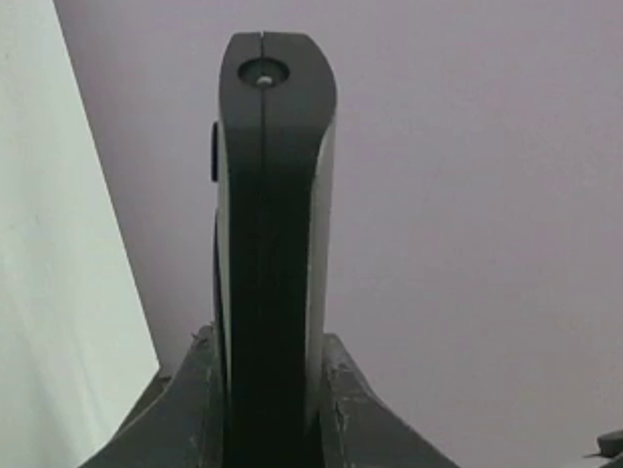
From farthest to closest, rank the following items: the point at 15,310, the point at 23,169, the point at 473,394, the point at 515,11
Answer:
1. the point at 473,394
2. the point at 515,11
3. the point at 23,169
4. the point at 15,310

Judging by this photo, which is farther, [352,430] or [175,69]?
[175,69]

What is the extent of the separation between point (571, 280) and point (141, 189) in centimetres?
41.9

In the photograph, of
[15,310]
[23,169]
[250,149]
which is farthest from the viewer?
[23,169]

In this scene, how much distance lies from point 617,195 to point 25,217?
51.7 centimetres

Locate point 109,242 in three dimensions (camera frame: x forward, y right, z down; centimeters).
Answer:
(68.3, -17.7, 0.7)

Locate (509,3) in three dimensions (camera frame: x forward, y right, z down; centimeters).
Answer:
(70.0, 17.5, -20.5)

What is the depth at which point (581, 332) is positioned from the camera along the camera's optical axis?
760 mm

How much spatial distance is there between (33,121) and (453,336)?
0.436m

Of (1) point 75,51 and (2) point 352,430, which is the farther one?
(1) point 75,51

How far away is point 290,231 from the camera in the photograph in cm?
8.2

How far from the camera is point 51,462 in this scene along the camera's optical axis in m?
0.486

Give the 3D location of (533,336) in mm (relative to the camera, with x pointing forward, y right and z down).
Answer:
(764, 214, 99)

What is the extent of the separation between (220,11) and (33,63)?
0.628 feet

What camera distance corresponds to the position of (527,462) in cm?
78.5

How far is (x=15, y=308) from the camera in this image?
1.583 feet

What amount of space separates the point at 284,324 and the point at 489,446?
0.756 meters

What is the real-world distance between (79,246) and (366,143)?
11.07 inches

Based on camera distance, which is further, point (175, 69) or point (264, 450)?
point (175, 69)

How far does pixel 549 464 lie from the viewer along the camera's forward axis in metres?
0.787

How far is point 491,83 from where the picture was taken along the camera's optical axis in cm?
71.6

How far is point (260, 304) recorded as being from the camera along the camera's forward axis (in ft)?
0.279

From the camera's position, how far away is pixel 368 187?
744 millimetres
